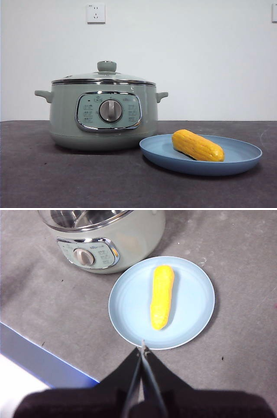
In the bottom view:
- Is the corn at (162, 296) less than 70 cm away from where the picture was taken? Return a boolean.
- True
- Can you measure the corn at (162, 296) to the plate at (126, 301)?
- About 8.5 cm
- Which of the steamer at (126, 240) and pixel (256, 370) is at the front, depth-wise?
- Pixel (256, 370)
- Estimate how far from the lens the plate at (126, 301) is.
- About 40.5 cm
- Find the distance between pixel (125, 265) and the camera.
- About 41.1 cm
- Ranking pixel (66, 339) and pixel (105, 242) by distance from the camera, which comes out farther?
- Pixel (66, 339)
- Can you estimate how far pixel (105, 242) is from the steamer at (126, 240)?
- About 3.9 cm
